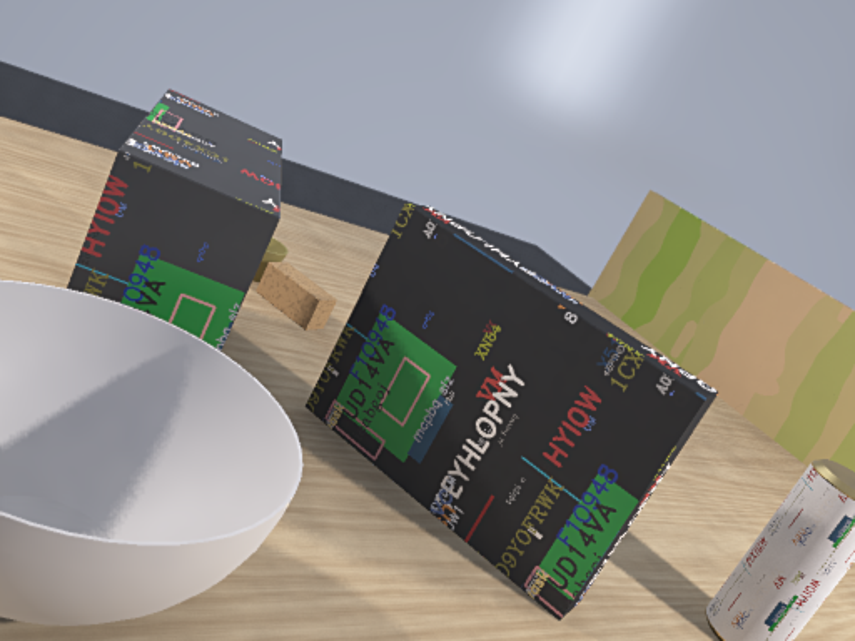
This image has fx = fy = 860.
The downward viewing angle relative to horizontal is 17 deg.
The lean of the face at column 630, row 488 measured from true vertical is 0 deg.
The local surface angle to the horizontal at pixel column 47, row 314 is 82 deg.
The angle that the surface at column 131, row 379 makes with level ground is 68 deg.
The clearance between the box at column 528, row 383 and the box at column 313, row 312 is 11 centimetres.
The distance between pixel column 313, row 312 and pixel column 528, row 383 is 25 centimetres.
